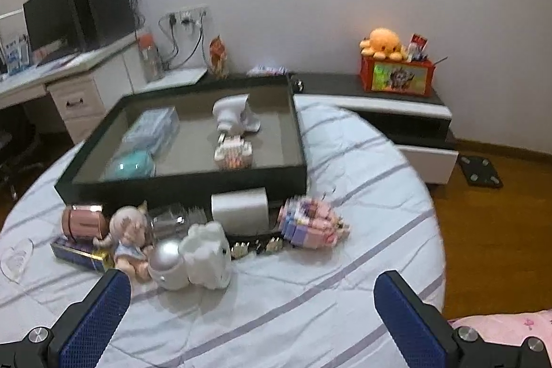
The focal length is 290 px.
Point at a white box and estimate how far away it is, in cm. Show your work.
Pixel: (238, 207)
Endpoints: (213, 218), (268, 211)
Apparent size = sqrt((268 - 213)^2 + (218 - 211)^2) = 55 px
Real size: about 4.9 cm
Distance = focal length * real size / apparent size = 290 * 4.9 / 55 = 25.8 cm
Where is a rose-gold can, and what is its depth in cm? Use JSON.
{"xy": [82, 221], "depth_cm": 25.8}
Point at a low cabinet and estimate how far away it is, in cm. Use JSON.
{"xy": [397, 102], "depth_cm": 106.6}
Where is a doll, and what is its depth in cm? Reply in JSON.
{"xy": [127, 236], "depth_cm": 23.9}
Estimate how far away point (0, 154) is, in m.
1.337
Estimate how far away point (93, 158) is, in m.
0.359
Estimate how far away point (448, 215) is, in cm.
107.8
